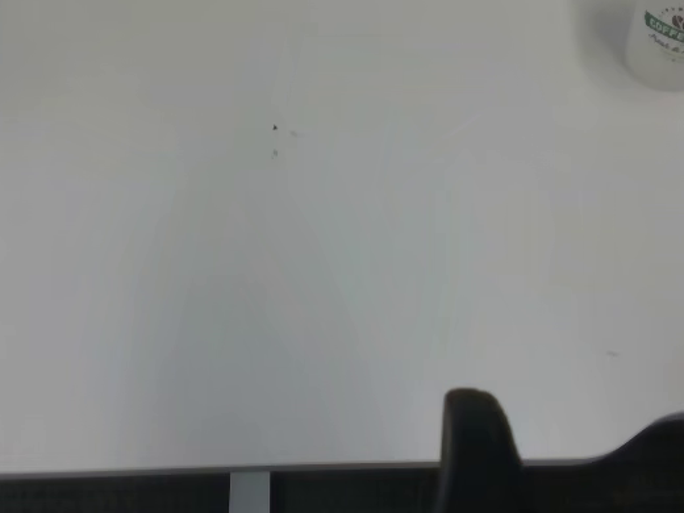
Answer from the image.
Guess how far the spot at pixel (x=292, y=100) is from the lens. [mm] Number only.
591
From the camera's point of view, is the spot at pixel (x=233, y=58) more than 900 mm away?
no
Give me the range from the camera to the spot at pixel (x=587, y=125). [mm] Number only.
579
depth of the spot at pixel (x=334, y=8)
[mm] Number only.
630
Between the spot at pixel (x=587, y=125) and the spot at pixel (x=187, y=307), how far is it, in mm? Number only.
307
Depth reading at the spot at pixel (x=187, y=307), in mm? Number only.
518
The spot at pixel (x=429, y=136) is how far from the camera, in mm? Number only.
577
